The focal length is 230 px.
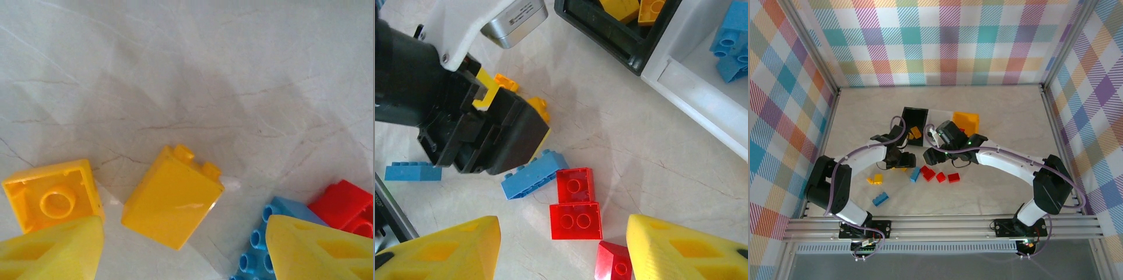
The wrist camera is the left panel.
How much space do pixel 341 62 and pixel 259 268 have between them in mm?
112

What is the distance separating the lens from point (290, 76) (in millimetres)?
108

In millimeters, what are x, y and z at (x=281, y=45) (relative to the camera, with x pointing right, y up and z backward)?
(45, 43, -103)

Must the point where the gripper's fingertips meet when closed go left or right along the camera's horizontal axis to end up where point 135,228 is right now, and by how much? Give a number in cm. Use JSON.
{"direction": "left", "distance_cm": 2.2}

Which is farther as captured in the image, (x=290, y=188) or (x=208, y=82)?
(x=290, y=188)

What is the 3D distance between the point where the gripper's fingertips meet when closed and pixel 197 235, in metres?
0.038

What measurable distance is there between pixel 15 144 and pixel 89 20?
0.062 metres

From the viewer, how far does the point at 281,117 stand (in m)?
0.113

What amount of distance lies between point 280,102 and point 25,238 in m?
0.115

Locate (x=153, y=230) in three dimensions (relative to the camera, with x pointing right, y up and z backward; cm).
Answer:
(-1.4, -4.1, -10.4)

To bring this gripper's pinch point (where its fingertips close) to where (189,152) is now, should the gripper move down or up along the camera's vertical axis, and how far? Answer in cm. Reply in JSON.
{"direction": "up", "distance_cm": 3.0}

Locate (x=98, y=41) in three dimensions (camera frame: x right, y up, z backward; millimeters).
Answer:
(-34, 40, -92)

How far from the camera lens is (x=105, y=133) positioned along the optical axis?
103 mm

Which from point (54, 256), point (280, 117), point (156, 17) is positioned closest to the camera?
point (54, 256)

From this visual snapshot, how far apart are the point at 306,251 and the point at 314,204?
72 millimetres

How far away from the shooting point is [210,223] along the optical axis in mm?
125

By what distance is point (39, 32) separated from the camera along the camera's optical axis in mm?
88

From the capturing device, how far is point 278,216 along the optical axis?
8.5 centimetres

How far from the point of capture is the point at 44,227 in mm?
98

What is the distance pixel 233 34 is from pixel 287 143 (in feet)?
0.199

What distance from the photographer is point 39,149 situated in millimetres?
101

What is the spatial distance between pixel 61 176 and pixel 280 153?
0.104 m

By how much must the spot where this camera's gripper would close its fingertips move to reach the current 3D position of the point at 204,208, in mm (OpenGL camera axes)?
(9, 4, -11)

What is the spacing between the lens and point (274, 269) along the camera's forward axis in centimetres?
8.6

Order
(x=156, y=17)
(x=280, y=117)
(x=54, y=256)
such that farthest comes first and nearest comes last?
(x=280, y=117)
(x=156, y=17)
(x=54, y=256)

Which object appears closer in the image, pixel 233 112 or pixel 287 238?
pixel 287 238

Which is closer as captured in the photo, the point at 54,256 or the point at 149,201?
the point at 54,256
